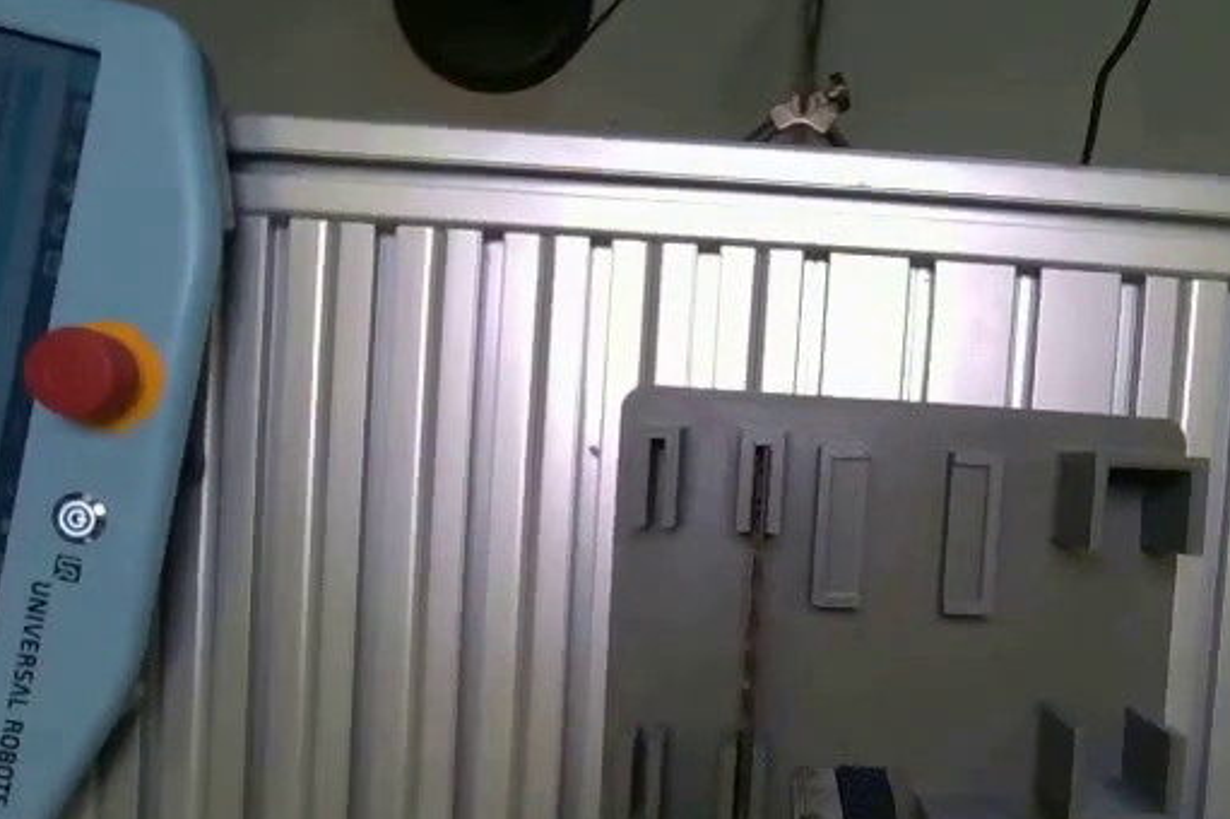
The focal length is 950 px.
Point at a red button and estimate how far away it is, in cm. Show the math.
Pixel: (78, 369)
Edge pixels: (81, 328), (81, 422)
Span in the image = 422 - 328 = 94 px
True span ≈ 3.0 cm
Depth = focal length × true span / span in the image = 950 × 3.0 / 94 = 30.3 cm
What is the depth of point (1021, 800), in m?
0.351
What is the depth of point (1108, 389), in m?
0.352
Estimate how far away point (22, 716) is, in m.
0.321
